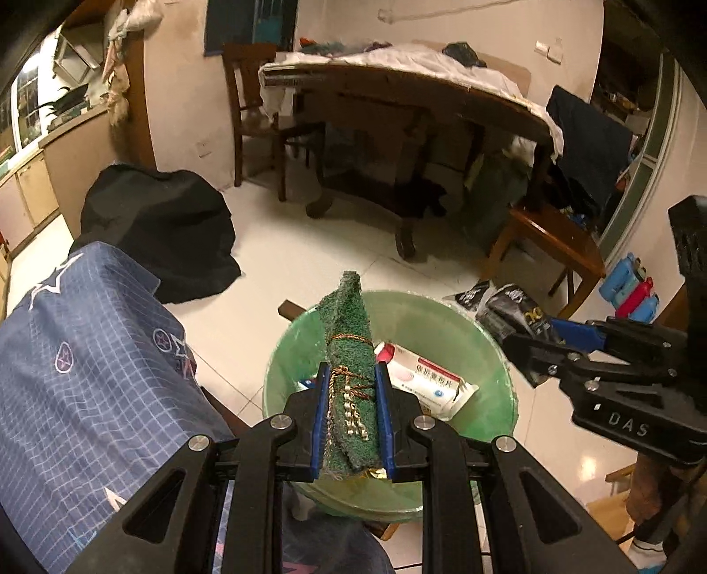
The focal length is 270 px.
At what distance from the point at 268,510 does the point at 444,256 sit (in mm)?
1241

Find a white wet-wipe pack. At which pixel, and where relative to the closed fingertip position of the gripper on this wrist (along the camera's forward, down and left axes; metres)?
(424,384), offset (0.177, 0.065, -0.087)

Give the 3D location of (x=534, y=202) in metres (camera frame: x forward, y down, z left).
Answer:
(0.831, -0.384, -0.702)

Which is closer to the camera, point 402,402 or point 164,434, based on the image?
point 402,402

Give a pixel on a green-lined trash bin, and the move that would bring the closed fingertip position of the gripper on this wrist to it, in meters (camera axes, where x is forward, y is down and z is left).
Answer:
[495,367], offset (0.129, 0.036, -0.155)

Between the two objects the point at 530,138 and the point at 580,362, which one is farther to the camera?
the point at 530,138

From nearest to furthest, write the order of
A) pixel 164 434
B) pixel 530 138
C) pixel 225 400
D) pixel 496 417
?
pixel 164 434
pixel 496 417
pixel 530 138
pixel 225 400

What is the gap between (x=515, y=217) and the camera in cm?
72.1

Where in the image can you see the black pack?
(513, 309)

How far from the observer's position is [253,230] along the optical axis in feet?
3.912

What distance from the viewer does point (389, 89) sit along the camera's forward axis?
48.1cm

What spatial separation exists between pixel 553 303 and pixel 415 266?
746mm

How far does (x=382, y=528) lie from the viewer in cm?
31.9

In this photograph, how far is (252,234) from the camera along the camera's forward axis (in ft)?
3.839

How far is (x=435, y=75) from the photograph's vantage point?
0.419 m

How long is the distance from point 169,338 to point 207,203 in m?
0.903

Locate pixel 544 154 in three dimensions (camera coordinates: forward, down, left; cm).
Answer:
(79.0, -61.1, -79.2)

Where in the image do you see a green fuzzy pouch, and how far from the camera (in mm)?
(349, 353), 119 mm

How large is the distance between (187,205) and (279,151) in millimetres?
555

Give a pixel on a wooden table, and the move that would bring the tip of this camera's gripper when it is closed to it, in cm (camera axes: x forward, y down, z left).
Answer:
[420,111], offset (47.4, -56.8, -18.9)

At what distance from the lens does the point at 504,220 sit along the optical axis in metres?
1.185

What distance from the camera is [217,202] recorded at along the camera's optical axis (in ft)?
3.608
